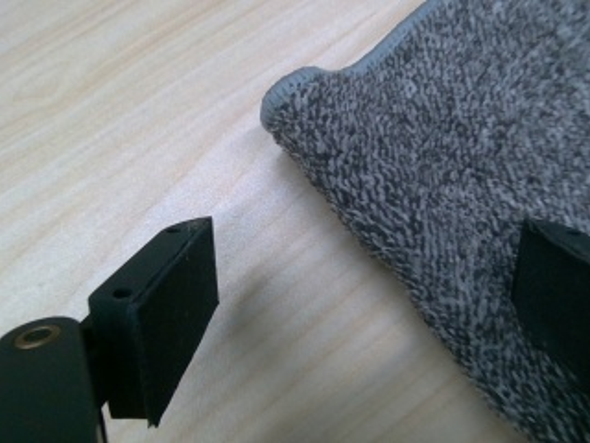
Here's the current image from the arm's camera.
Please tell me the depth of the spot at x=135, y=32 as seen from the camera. 0.152 m.
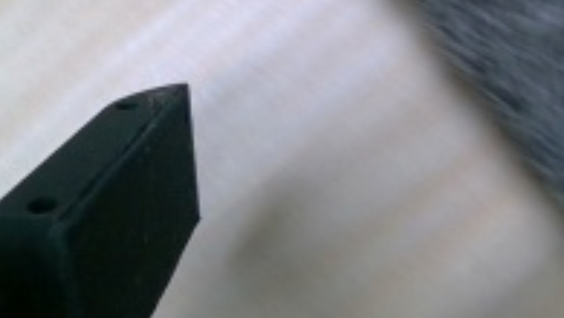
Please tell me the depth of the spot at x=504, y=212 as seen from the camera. 0.112 m.
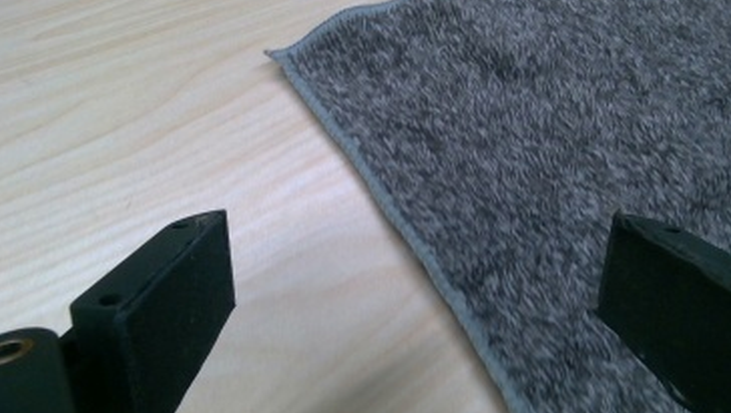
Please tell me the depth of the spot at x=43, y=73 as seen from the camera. 0.201 m.
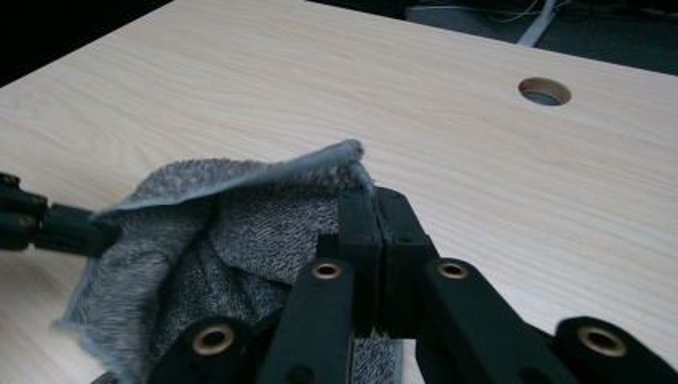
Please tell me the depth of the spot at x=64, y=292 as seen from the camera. 0.237 m.
